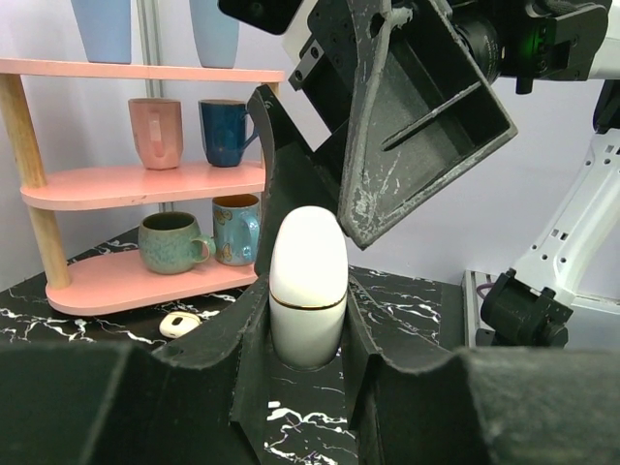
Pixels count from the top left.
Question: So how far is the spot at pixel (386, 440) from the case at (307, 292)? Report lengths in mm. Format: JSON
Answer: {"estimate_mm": 42}

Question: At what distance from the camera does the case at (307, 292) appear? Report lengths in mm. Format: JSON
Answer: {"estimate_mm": 101}

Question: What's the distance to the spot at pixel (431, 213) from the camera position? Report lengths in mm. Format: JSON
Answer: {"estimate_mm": 770}

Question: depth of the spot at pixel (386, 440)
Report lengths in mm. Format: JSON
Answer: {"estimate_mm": 68}

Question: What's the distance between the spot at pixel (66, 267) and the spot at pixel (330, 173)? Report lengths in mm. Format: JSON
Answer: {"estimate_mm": 552}

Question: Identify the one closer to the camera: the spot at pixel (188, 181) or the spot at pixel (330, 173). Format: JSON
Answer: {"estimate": "spot at pixel (330, 173)"}

